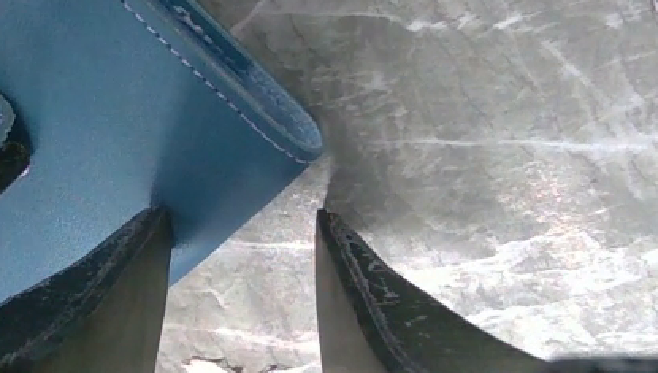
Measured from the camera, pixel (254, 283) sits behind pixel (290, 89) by 2.5 cm.
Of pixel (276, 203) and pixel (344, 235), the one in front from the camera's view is pixel (344, 235).
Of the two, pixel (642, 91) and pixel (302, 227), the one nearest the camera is pixel (642, 91).
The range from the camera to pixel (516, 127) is 13.8 cm.
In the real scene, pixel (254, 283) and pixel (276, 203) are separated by 2.4 cm, point to point.
